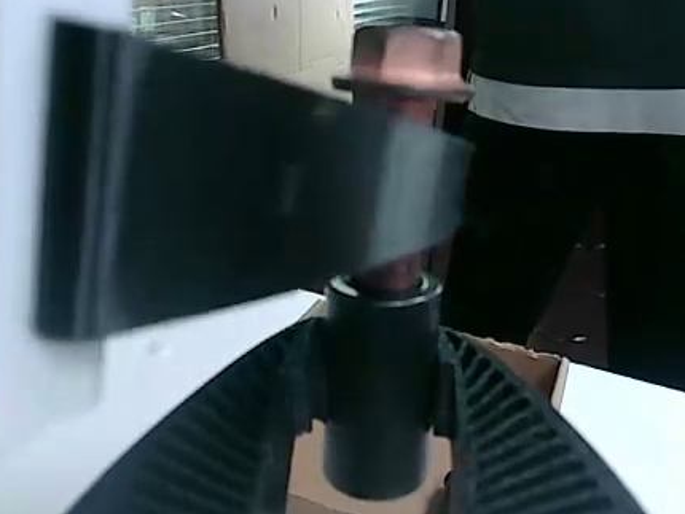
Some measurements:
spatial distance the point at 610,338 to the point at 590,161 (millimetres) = 279
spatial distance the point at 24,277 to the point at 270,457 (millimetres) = 51
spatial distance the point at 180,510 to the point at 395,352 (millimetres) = 50
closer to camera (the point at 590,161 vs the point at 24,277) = point at 24,277
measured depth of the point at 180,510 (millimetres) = 90
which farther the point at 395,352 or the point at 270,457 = point at 395,352
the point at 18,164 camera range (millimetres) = 59
